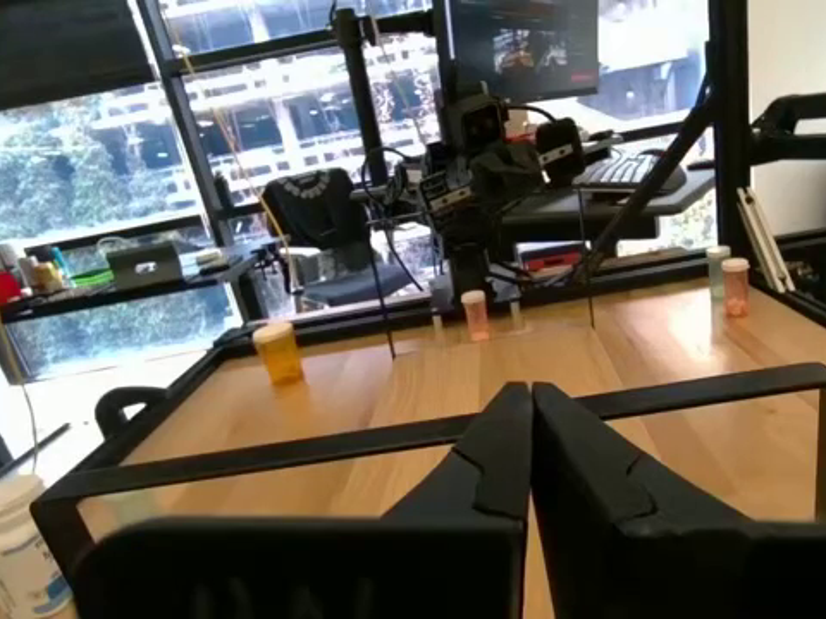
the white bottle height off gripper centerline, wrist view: Down: 0.198 m.
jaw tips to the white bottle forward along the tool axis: 0.172 m.
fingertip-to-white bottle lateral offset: Left: 0.300 m.
